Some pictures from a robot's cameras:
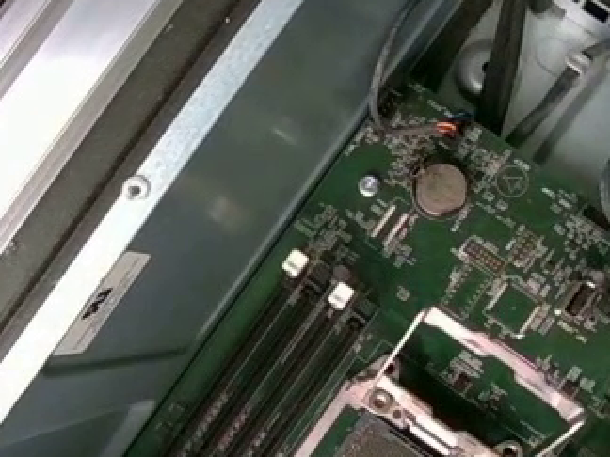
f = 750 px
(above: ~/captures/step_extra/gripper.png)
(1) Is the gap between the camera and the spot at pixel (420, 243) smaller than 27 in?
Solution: Yes.
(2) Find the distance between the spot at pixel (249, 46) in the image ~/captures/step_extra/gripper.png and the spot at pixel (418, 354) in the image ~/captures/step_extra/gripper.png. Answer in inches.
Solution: 6.6 in.
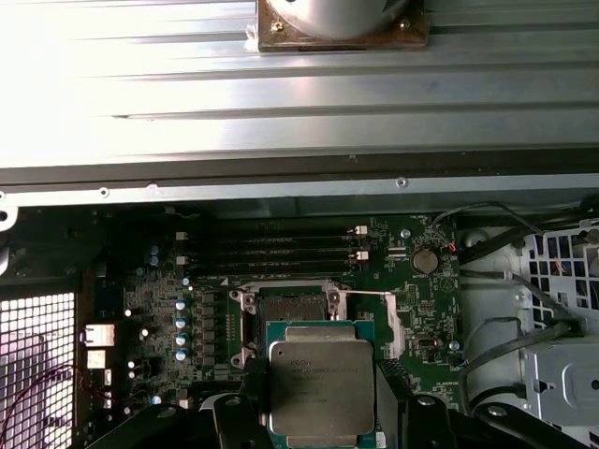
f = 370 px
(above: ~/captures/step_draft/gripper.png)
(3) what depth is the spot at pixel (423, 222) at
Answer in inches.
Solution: 12.6 in.
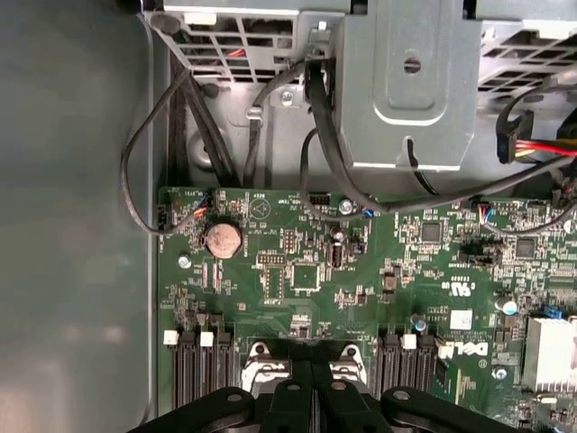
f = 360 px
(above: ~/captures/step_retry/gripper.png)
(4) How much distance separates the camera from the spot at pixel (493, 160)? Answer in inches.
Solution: 8.8 in.
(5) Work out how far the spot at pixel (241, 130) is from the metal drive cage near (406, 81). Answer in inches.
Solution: 4.9 in.
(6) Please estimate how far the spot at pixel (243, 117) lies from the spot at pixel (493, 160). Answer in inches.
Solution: 6.3 in.
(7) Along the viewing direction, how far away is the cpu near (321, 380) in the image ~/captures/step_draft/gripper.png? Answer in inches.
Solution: 6.1 in.
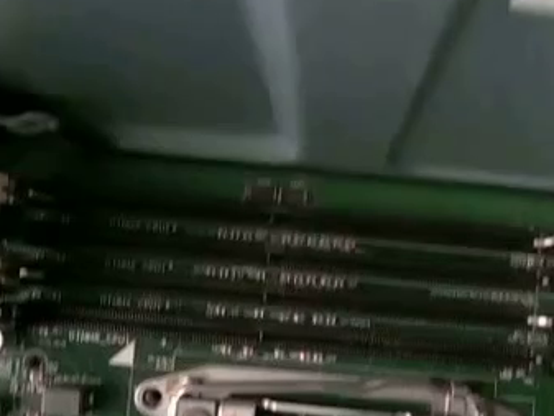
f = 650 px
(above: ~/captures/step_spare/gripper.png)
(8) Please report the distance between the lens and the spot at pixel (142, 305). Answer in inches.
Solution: 6.8 in.
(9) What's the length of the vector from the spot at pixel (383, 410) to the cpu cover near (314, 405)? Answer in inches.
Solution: 0.7 in.
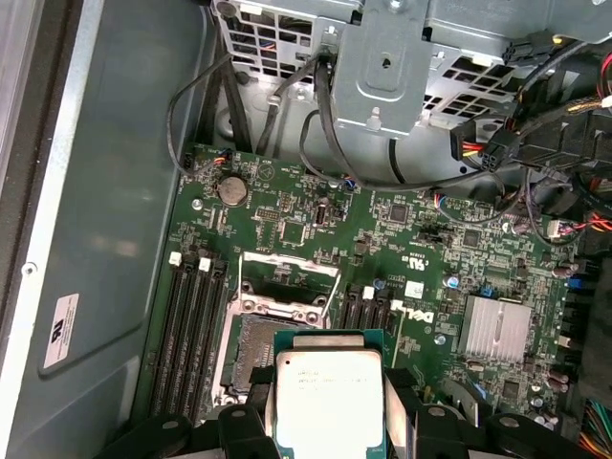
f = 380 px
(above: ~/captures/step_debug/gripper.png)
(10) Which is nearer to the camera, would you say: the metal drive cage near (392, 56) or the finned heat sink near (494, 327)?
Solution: The metal drive cage.
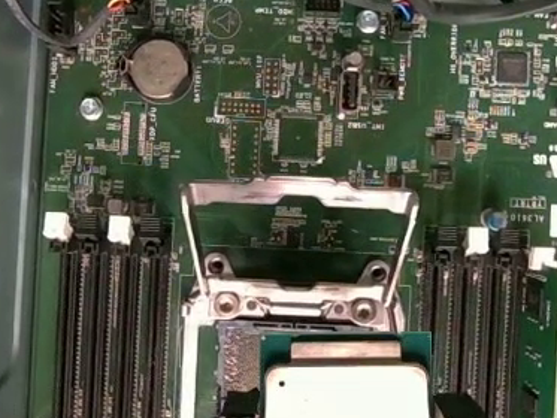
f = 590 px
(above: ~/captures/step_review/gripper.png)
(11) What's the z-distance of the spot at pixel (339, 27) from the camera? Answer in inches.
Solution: 8.1 in.
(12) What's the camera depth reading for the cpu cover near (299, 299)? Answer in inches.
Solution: 7.9 in.
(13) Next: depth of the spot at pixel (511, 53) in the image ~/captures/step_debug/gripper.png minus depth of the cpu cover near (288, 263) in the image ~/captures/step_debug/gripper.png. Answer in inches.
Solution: -3.1 in.
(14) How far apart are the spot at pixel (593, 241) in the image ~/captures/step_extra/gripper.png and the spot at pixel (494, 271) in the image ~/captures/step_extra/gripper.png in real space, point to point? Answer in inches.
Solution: 1.6 in.
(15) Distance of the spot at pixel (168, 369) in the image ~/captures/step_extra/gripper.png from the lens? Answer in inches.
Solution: 10.9 in.
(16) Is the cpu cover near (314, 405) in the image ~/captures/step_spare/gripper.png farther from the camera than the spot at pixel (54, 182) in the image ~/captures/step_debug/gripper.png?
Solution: Yes.
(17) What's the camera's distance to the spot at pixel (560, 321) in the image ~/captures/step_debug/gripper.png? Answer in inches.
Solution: 11.3 in.
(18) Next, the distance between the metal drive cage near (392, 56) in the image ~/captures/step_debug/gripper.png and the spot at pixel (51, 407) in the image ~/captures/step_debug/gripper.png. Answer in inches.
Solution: 9.4 in.
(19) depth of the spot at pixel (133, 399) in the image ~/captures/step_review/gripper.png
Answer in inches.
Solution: 8.3 in.
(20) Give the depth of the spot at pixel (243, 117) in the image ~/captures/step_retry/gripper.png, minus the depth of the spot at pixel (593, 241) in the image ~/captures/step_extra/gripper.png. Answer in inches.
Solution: -1.9 in.
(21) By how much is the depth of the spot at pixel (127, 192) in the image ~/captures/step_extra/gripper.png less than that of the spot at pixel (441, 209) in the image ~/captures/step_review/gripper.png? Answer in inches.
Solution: 2.3 in.
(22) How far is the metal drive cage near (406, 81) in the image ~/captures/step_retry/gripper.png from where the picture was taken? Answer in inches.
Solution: 5.0 in.
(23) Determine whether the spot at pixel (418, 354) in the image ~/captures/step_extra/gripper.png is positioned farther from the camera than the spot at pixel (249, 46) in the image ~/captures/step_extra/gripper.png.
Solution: Yes.
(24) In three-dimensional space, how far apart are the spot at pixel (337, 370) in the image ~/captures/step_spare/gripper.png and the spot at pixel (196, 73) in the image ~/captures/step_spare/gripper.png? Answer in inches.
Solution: 3.4 in.
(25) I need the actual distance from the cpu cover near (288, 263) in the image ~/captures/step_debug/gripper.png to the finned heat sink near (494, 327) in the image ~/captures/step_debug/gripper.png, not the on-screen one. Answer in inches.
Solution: 6.2 in.
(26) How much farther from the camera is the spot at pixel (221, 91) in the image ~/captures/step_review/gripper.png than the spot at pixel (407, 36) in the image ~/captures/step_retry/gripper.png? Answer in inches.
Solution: 3.2 in.
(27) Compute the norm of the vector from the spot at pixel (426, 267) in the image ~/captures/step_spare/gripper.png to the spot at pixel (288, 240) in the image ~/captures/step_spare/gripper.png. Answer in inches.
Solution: 1.5 in.
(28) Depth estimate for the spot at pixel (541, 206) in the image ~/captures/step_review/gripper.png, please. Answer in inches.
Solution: 8.0 in.
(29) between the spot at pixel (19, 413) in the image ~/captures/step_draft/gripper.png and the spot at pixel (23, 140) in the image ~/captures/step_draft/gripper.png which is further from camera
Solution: The spot at pixel (23, 140) in the image ~/captures/step_draft/gripper.png.
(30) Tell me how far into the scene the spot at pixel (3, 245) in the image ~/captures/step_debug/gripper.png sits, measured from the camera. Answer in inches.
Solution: 4.9 in.
